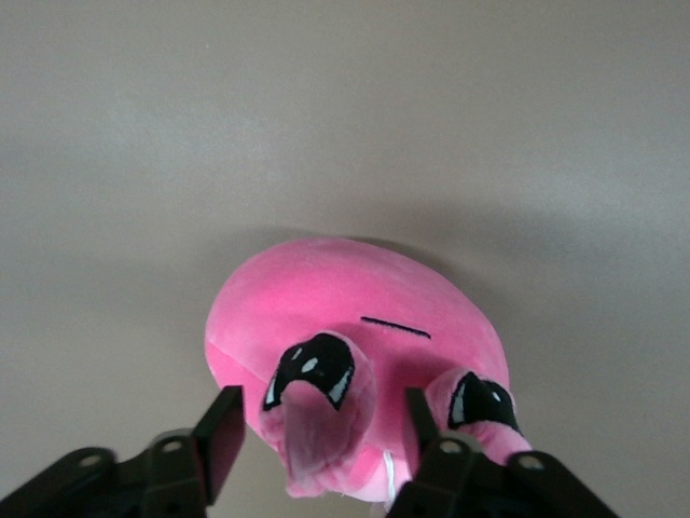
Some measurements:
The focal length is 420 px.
Input: which of point [217, 390] and the toy at [357, 313] does the camera see from farther away
Answer in a sentence.
Output: For point [217, 390] versus the toy at [357, 313], the deeper object is point [217, 390].
Input: How far does point [373, 182] lie from the point of view of this shot? Answer in cm. Tell me briefly.
Output: The scene depth at point [373, 182] is 31cm.
Input: Note to self: check how much farther point [506, 308] is from the camera than point [399, 448]. Answer in cm. Answer in a sentence.
Output: Taking point [399, 448] as the reference, point [506, 308] is farther away by 14cm.
Input: Okay, point [628, 290] versus point [467, 338]: which one's closer to the camera? Answer in a sentence.
Output: Out of point [628, 290] and point [467, 338], closest to the camera is point [467, 338].
Input: Looking at this photo, what's the depth of point [501, 80]? Answer in cm. Tell me briefly.
Output: Looking through the camera, point [501, 80] is about 29cm away.
Input: Can you estimate how far the toy at [357, 313] is from point [217, 390]? Answer in cm. Answer in a sentence.
Output: The distance separating point [217, 390] and the toy at [357, 313] is roughly 20cm.
